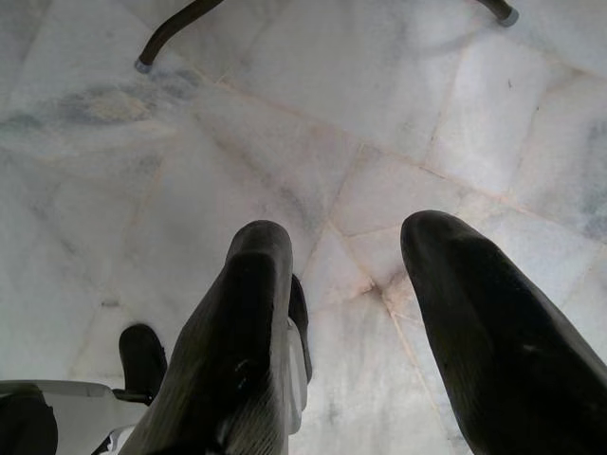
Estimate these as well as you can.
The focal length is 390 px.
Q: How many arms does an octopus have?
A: An octopus has eight arms.
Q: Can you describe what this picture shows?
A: Two dark gripper fingers point out over a pale marble-look floor, with dark curved legs at the top edge and a white object with dark parts at the lower left.
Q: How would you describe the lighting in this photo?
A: Dull and fairly even
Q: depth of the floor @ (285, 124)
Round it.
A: approx. 67 cm
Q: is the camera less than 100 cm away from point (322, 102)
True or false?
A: true
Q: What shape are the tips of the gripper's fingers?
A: Rounded
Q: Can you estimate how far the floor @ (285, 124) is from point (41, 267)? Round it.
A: approx. 51 cm
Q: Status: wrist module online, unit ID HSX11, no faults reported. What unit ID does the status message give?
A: HSX11
